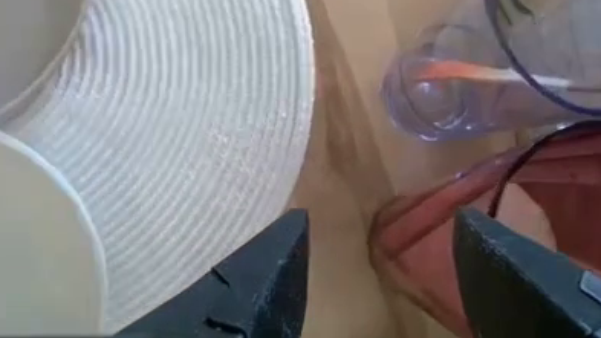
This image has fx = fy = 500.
What is the distance between point [109, 17] and point [321, 169], measured point to point?
(A) 7.2cm
(B) 14.5cm
Answer: (B)
Looking at this photo, what's the depth of point [237, 302]?
(A) 2.3cm
(B) 11.7cm
(C) 6.8cm
(D) 3.9cm
Answer: (C)
Estimate depth: point [153, 46].
(A) 7.3cm
(B) 28.3cm
(C) 14.4cm
Answer: (B)
How far from point [237, 302] is point [198, 205]?
(A) 44.2cm
(B) 21.6cm
(C) 90.6cm
(D) 185.7cm
Answer: (B)
Not the pixel distance, the real one: how far is point [54, 311] from point [153, 46]?
(A) 7.5cm
(B) 14.7cm
(C) 28.7cm
Answer: (B)
